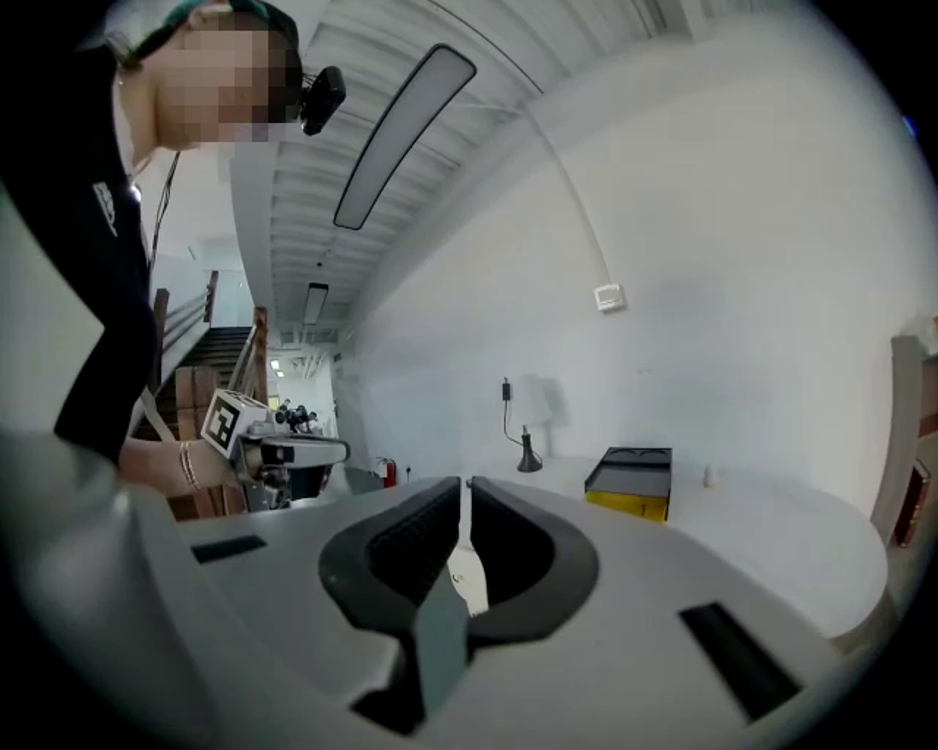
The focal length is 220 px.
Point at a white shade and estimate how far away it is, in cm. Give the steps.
Location: (529, 402)
Edge pixels: (531, 375), (531, 424)
Apparent size = 424 - 375 = 49 px
True size ≈ 17.2 cm
Distance = focal length × true size / apparent size = 220 × 17.2 / 49 = 77.2 cm
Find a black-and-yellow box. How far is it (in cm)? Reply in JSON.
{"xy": [630, 481], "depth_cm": 44.2}
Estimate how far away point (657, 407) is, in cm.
59.6
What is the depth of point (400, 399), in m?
1.903
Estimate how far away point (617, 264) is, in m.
0.660
